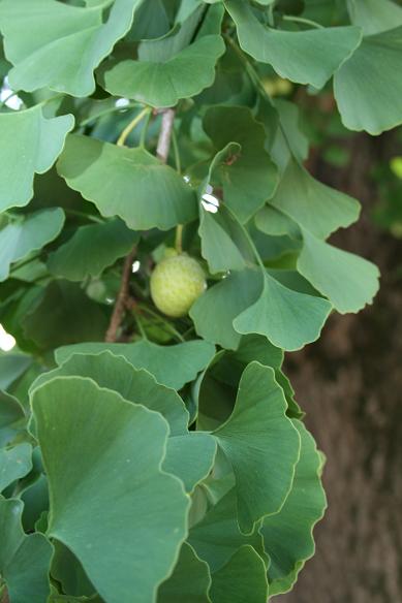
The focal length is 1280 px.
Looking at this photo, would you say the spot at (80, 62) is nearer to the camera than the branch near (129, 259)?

yes

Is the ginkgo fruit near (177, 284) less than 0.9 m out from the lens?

yes

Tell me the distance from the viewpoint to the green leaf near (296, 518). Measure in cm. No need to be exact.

43 cm or so.

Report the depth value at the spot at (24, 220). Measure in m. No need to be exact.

I'd say 0.48 m.

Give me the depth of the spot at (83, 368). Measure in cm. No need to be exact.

I'd say 40 cm.

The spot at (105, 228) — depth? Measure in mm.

Somewhere near 494 mm.

